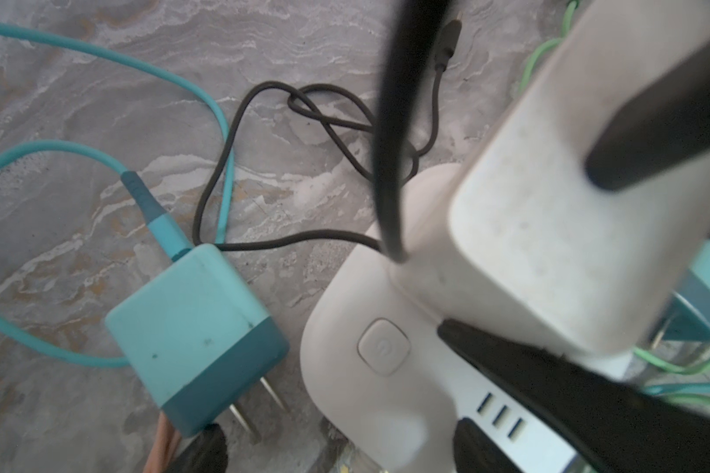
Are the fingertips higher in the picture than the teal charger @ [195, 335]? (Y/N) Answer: N
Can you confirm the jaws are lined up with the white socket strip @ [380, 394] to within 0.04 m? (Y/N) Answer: Y
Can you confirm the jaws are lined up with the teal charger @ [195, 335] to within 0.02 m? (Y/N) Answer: N
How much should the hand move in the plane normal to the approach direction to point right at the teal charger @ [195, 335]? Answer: left by 0.044 m, then up by 0.029 m
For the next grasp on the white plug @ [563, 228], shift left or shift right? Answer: right
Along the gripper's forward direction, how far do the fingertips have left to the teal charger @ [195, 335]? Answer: around 0.012 m
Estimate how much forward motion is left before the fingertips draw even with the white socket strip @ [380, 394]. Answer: around 0.008 m
